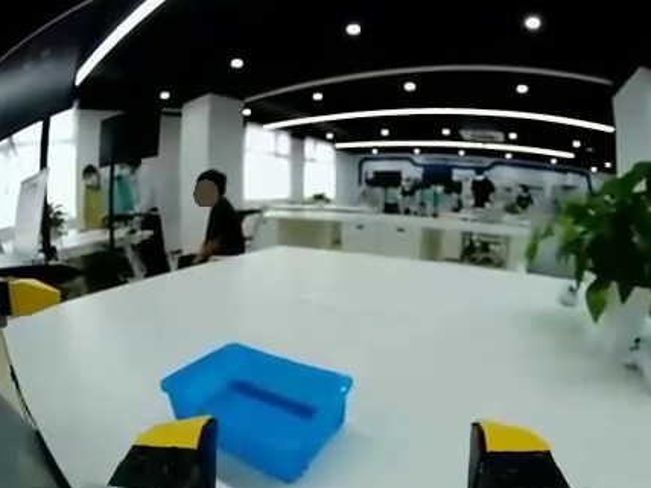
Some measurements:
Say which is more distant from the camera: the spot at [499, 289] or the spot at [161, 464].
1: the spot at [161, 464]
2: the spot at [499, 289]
2: the spot at [499, 289]
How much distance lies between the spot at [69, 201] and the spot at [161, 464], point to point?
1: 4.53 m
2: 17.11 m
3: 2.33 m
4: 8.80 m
1: 4.53 m
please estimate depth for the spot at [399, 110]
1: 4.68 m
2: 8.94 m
1: 4.68 m
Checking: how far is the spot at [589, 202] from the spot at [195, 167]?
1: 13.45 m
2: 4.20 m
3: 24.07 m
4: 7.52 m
2: 4.20 m
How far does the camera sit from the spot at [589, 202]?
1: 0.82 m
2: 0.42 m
2: 0.42 m
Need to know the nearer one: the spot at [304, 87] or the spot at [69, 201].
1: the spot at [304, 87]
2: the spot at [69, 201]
2: the spot at [69, 201]
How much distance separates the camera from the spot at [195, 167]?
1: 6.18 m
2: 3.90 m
2: 3.90 m
